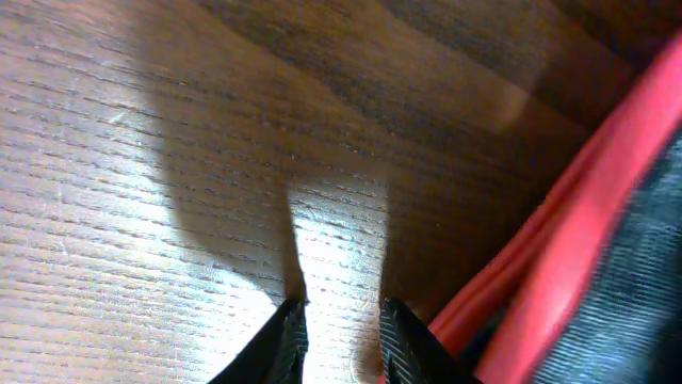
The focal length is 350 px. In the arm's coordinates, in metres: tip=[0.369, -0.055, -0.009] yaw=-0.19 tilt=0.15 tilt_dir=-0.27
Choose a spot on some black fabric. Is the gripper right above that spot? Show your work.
Black fabric: at (619, 345)
Going straight down, the gripper lands at: (339, 308)
Offset right in the image ≈ 0.081 m
Offset up in the image ≈ -0.012 m
Image right, in the arm's axes = (cos(yaw), sin(yaw)) = (cos(-0.19), sin(-0.19)) = (0.982, -0.189)
Image up, in the arm's axes = (-sin(yaw), cos(yaw)) = (0.189, 0.982)
Move = offset right × image right + offset up × image up = 0.081 × (0.982, -0.189) + (-0.012) × (0.189, 0.982) = (0.077, -0.027) m
Goal = tip + move = (0.369, -0.055) + (0.077, -0.027) = (0.446, -0.082) m
Length of the move = √(0.077² + (-0.027)²) = 0.082 m
Lined up (within 0.02 m)? 0.082 ≥ 0.02, so no
